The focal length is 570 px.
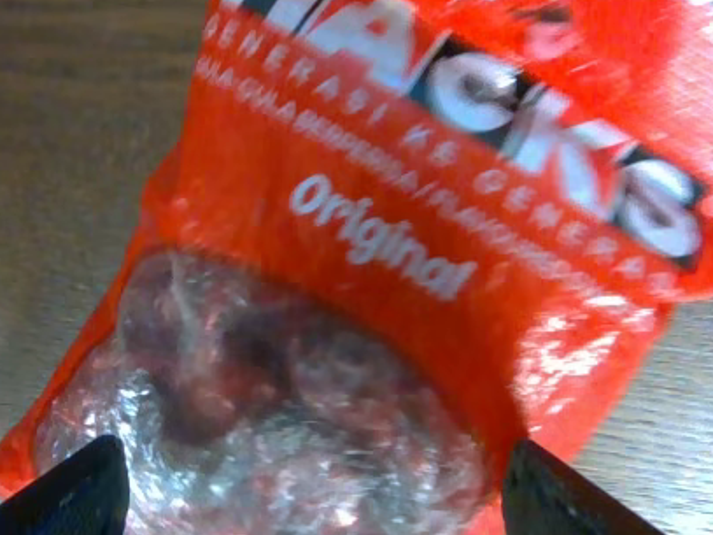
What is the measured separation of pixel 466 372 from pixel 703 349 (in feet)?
0.203

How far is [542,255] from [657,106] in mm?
32

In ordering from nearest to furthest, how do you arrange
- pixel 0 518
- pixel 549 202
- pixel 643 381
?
1. pixel 0 518
2. pixel 549 202
3. pixel 643 381

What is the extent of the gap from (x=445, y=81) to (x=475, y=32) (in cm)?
1.0

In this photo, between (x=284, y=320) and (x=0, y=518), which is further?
(x=284, y=320)

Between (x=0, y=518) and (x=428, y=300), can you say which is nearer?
(x=0, y=518)

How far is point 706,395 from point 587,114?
0.230 feet

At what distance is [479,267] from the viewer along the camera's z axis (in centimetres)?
8.9

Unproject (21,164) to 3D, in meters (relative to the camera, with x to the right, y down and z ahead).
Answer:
(-0.079, -0.024, 0.128)

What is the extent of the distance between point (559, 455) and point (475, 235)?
4.3 centimetres

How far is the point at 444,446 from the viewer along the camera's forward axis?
93 millimetres

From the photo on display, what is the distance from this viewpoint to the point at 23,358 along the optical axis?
0.138m

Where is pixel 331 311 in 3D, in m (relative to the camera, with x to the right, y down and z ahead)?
(-0.004, 0.007, 0.093)

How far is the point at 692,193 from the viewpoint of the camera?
9.4 centimetres

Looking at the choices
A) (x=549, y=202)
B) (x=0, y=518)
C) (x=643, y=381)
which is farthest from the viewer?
(x=643, y=381)

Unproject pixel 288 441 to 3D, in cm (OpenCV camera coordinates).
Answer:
(-1.1, 2.9, 9.4)

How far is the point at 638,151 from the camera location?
9.4cm

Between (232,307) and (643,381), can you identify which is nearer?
(232,307)

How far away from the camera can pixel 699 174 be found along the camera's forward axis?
0.312 ft

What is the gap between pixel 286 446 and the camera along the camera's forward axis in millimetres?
94

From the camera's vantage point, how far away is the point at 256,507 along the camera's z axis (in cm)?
9.6

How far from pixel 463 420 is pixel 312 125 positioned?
0.053 m

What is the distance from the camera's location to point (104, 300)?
117 millimetres
